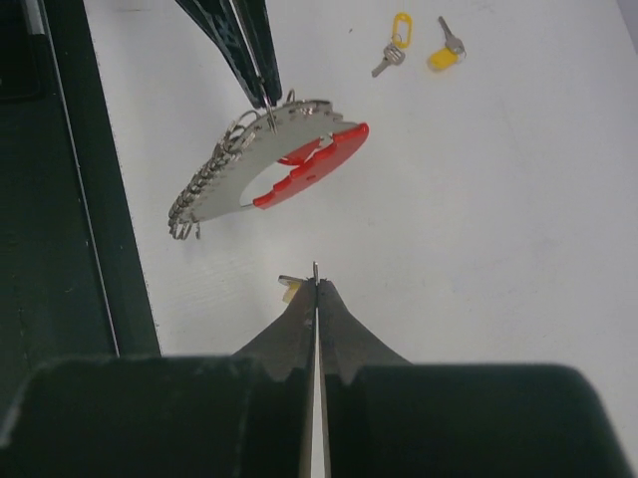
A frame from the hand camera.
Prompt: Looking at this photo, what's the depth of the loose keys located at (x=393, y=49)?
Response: 45.2 centimeters

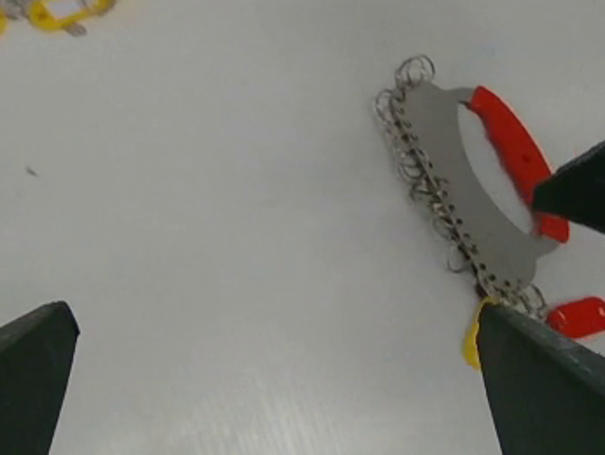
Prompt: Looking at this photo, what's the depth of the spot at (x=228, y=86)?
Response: 41.2 centimeters

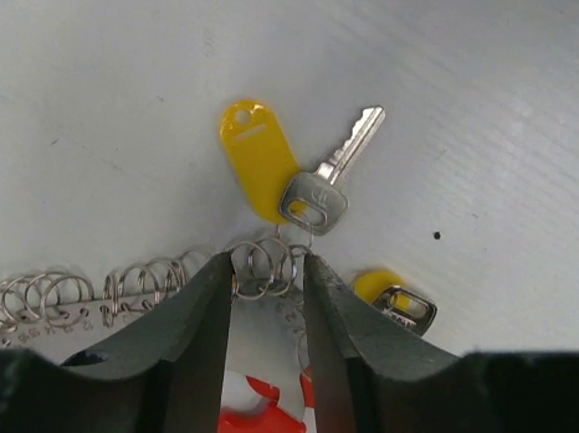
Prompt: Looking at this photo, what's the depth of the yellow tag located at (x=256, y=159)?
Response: 17.6 centimeters

